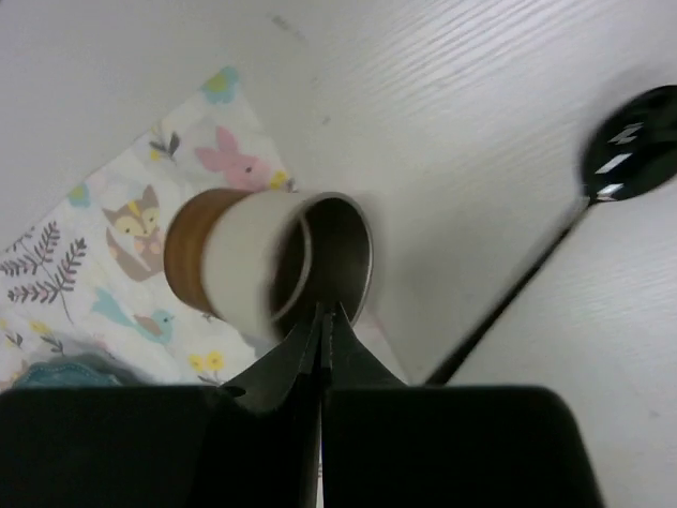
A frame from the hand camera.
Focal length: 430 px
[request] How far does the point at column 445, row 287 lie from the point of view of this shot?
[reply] The point at column 445, row 287 sits about 9.2 in away.
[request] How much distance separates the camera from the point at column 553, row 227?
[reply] The camera is 8.2 in from the point at column 553, row 227.
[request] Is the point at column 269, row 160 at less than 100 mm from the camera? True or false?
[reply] false
